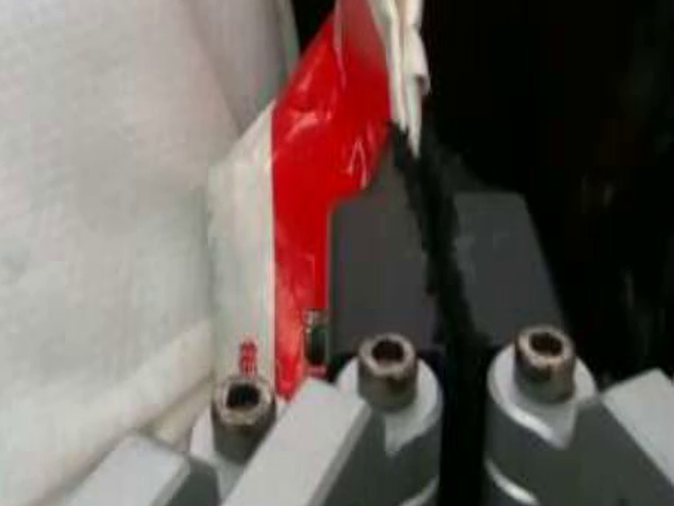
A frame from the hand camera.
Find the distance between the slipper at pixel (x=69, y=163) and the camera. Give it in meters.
0.199 m.
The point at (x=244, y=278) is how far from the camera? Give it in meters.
0.181 m.
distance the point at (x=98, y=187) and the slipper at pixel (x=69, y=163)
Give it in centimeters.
0.9 cm.
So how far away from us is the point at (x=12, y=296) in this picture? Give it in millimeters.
194 mm.
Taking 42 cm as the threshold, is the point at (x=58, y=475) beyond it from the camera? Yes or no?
No.
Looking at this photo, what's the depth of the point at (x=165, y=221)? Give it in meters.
0.208 m.
